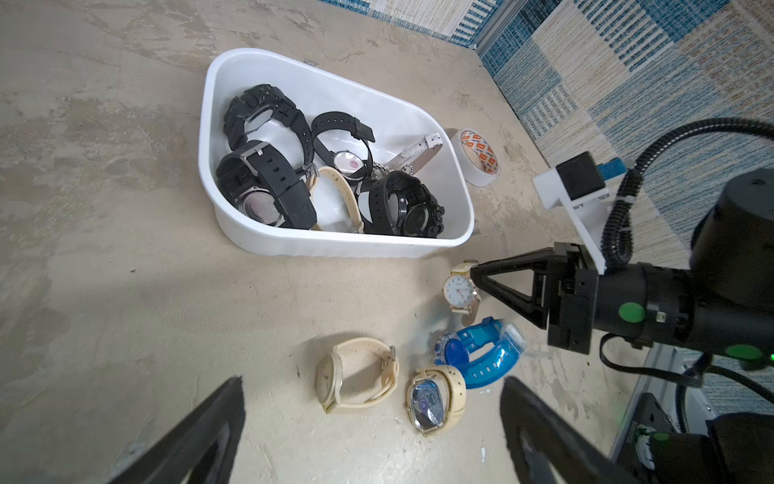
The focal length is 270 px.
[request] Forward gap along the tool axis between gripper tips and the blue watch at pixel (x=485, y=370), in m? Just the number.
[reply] 0.079
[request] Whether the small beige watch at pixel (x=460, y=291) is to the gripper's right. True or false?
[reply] True.
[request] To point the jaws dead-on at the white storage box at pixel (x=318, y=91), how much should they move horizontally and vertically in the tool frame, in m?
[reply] left: 0.054, up: 0.085
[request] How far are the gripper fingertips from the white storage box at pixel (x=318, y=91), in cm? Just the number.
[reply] 25.5
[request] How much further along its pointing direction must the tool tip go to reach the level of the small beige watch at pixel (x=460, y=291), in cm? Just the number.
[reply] 16.2
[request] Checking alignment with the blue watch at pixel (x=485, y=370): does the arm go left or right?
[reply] right
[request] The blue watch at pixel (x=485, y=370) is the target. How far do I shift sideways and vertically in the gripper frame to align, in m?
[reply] right: 0.085, down: 0.093
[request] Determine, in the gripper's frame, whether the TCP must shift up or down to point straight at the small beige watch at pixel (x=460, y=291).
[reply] down
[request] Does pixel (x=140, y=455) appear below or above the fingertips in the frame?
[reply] Below.
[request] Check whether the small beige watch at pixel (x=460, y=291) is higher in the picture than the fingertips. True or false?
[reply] True.
